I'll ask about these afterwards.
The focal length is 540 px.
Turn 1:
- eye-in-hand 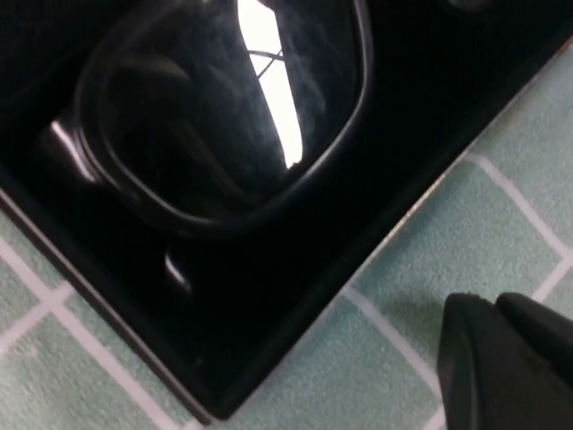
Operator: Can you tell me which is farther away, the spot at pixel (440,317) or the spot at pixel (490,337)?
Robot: the spot at pixel (440,317)
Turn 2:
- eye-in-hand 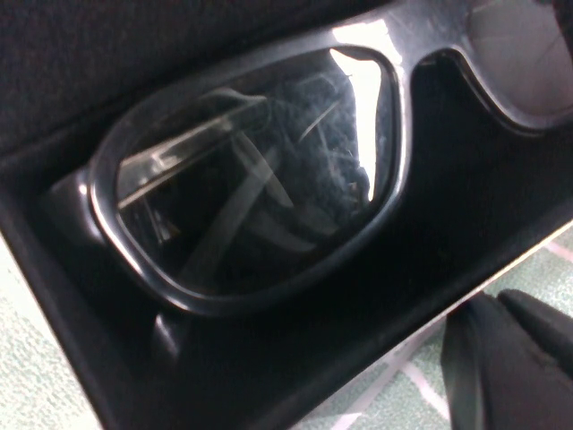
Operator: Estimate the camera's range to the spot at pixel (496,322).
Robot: 98 mm
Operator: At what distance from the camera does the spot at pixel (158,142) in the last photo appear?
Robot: 99 mm
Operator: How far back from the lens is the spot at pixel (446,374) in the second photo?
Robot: 114 mm
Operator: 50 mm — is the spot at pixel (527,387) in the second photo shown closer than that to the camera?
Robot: no
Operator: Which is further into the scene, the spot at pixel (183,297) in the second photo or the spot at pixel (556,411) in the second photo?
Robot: the spot at pixel (183,297) in the second photo
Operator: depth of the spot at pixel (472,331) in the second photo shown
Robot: 97 mm
